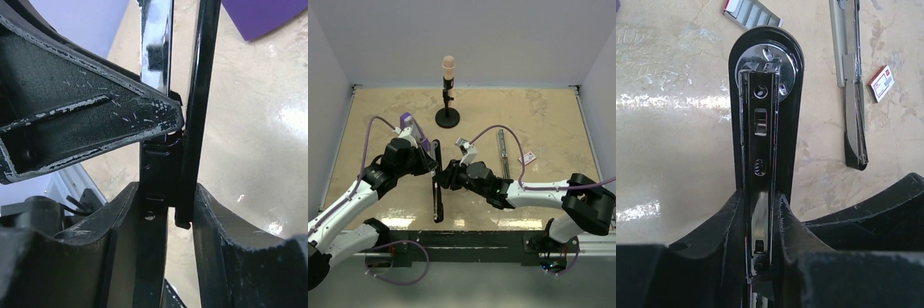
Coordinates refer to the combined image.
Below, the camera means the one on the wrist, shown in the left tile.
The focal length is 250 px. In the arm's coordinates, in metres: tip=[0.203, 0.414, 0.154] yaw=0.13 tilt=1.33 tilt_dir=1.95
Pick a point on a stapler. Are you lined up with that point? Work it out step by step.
Stapler: at (201, 97)
Spot straight below the gripper: (270, 210)
Error right in the picture: about 0.045 m, ignoring height (the point only appears left of the landing spot because of the viewpoint)
Error up in the picture: about 0.032 m
Picture right, in the arm's axes = (cos(yaw), sin(yaw)) = (cos(0.13), sin(0.13)) = (0.992, 0.130)
Picture up, in the arm's axes = (-sin(yaw), cos(yaw)) = (-0.130, 0.992)
Move = error right * picture right + error up * picture up = 0.045 * (0.992, 0.130) + 0.032 * (-0.130, 0.992) = (0.040, 0.038) m
Target = tip + move = (0.203, 0.414) + (0.040, 0.038) = (0.243, 0.452) m
Distance to move = sqrt(0.040^2 + 0.038^2) = 0.055 m
Lined up (within 0.02 m)? 0.055 >= 0.02, so no
